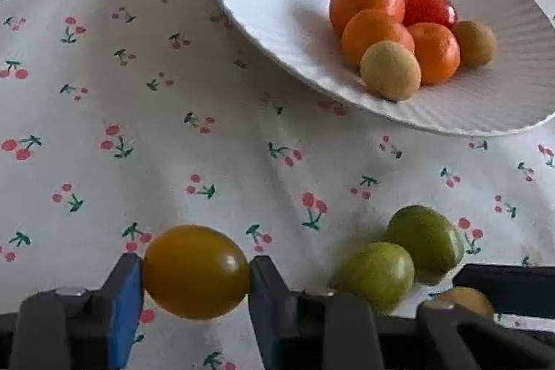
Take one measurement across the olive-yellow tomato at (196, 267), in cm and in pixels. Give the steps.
True size ≈ 2.6 cm
Edges: (196, 225), (196, 320)
Size in the image = 320 - 225 = 95 px
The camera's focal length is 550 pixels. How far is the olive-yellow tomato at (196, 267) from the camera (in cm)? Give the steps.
Depth = focal length * true size / size in the image = 550 * 2.6 / 95 = 15.1 cm
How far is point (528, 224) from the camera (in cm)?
23.0
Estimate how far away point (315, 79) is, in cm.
22.2
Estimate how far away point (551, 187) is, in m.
0.24
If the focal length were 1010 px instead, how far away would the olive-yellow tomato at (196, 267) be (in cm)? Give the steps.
Depth = focal length * true size / size in the image = 1010 * 2.6 / 95 = 27.6 cm
